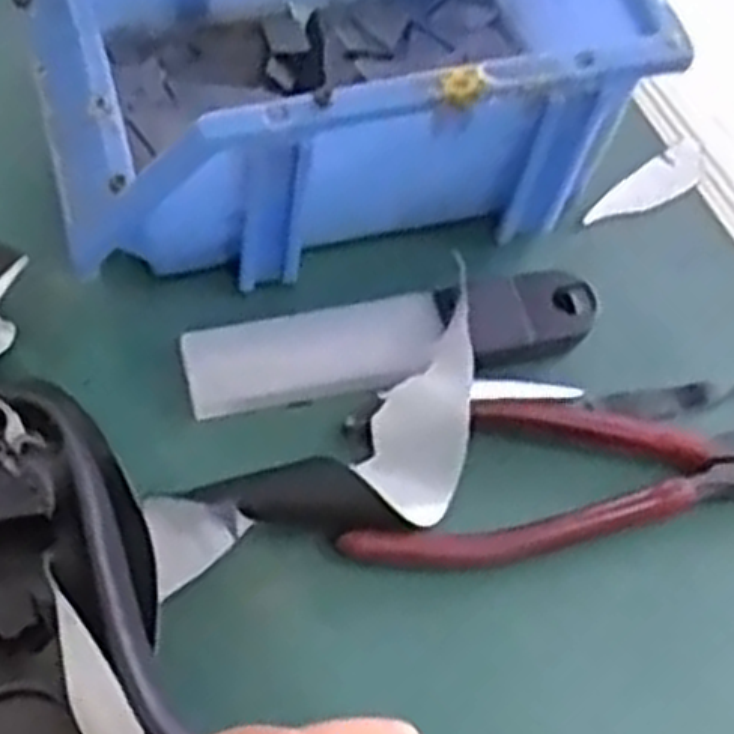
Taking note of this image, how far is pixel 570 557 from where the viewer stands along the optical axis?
35.8 cm

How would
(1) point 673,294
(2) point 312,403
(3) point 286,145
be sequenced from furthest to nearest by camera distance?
1. (1) point 673,294
2. (2) point 312,403
3. (3) point 286,145

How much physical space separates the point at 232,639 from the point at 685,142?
236mm

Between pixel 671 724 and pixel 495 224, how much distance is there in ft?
0.548

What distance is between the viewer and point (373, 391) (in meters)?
0.366

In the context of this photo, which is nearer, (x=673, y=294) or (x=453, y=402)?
(x=453, y=402)

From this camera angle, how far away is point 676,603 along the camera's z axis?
356 millimetres

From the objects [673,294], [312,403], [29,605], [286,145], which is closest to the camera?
[29,605]

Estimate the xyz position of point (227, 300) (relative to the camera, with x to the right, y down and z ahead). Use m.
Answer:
(-0.045, -0.021, 0.384)

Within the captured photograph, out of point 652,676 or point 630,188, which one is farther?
point 630,188

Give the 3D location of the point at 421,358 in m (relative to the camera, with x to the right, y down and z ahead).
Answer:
(0.016, -0.002, 0.368)

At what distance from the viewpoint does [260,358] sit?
1.192 ft

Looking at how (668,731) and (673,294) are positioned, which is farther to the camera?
(673,294)

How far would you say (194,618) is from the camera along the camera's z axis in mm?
328

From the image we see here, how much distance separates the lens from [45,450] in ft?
1.002

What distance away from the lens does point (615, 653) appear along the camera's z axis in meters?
0.349

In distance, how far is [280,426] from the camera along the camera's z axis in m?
0.359

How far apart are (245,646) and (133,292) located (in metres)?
0.123

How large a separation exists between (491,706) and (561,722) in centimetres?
2.1

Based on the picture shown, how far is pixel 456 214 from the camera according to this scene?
1.308 feet

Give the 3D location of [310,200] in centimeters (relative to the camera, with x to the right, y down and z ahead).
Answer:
(-1.7, -4.9, 35.8)

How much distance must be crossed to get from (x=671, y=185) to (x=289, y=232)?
142mm

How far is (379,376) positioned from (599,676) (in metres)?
0.109
